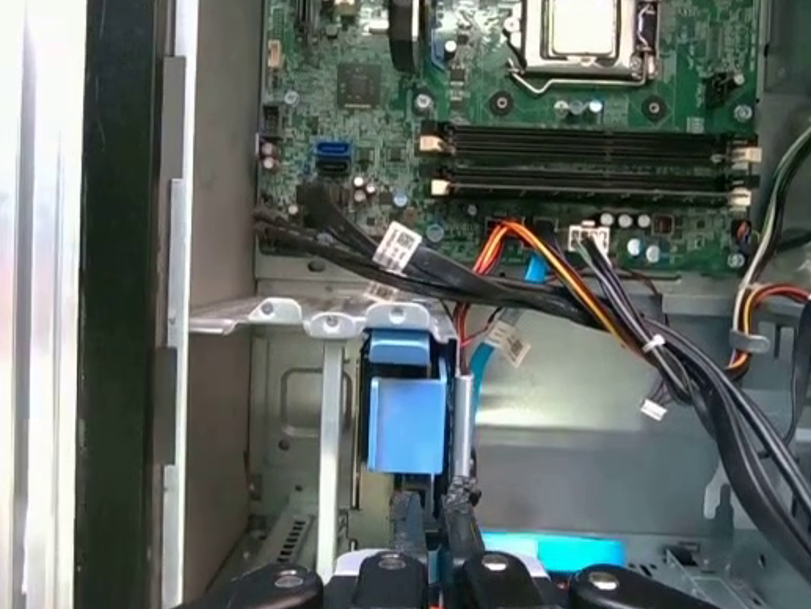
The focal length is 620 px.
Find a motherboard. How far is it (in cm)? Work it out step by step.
Pixel: (535, 57)
Edge pixels: (266, 68), (758, 84)
Span in pixels = sqrt((758 - 266)**2 + (84 - 68)**2) = 492 px
True span ~ 24.2 cm
Distance = focal length * true span / span in pixels = 620 * 24.2 / 492 = 30.5 cm
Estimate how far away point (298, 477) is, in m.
0.327
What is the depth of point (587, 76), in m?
0.303
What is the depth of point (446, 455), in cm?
17.8
